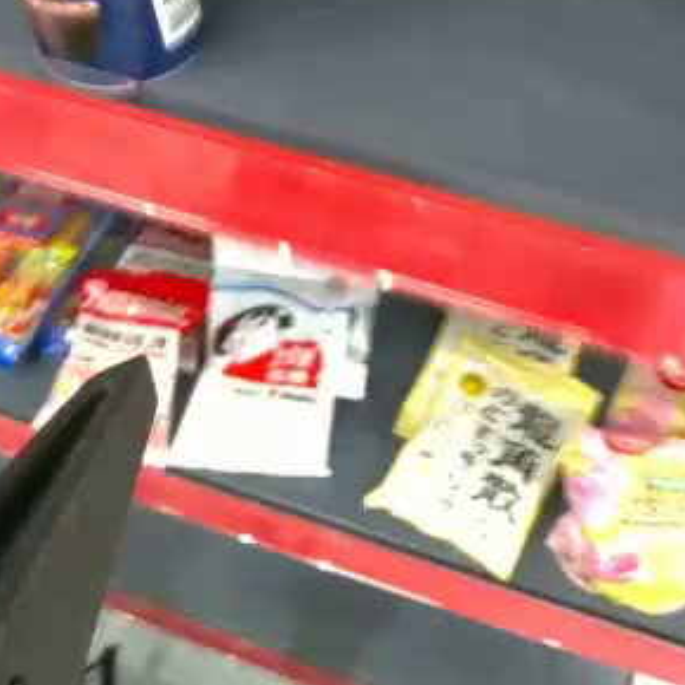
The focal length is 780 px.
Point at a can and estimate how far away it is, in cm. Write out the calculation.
Location: (116, 31)
Endpoints: (36, 37), (197, 37)
Size in pixels = 197 - 36 = 161 px
Actual size ~ 5.6 cm
Depth = focal length * actual size / size in pixels = 780 * 5.6 / 161 = 27.1 cm
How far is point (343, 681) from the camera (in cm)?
99.5
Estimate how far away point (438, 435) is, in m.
0.670
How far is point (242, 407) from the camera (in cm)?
67.3
